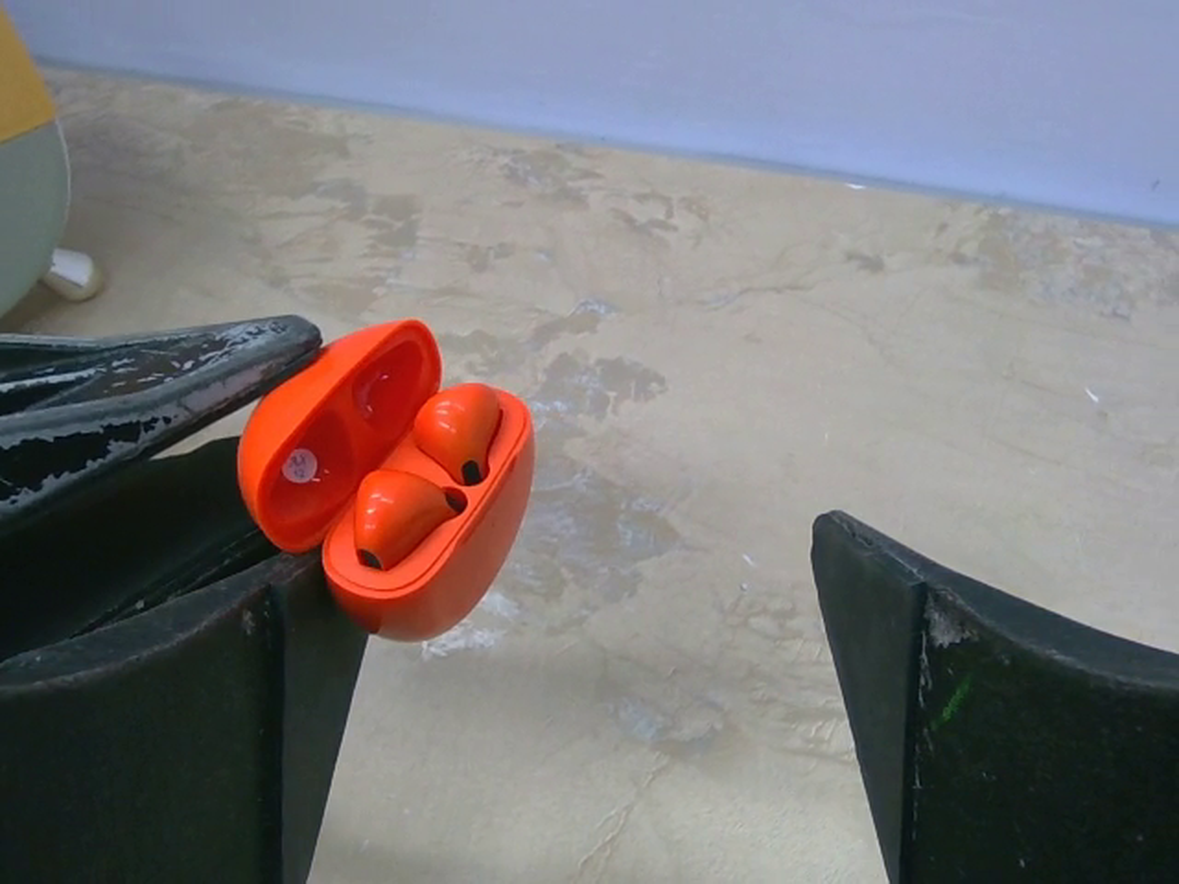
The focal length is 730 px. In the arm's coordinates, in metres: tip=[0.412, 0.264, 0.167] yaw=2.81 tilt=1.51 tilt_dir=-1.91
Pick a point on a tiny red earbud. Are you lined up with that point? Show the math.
Tiny red earbud: pixel (455, 424)
Spot straight below the gripper: (595, 724)
Gap right in the image ≈ -0.024 m
Gap up in the image ≈ 0.001 m
Image right, in the arm's axes = (cos(yaw), sin(yaw)) = (cos(2.81), sin(2.81)) = (-0.946, 0.326)
Image up, in the arm's axes = (-sin(yaw), cos(yaw)) = (-0.326, -0.946)
Move = gap right × image right + gap up × image up = -0.024 × (-0.946, 0.326) + 0.001 × (-0.326, -0.946) = (0.022, -0.009) m
Goal = tip + move = (0.412, 0.264) + (0.022, -0.009) = (0.434, 0.255) m
Distance to move = √(0.022² + (-0.009)²) = 0.024 m
Lined up (within 0.02 m)? 0.024 ≥ 0.02, so no
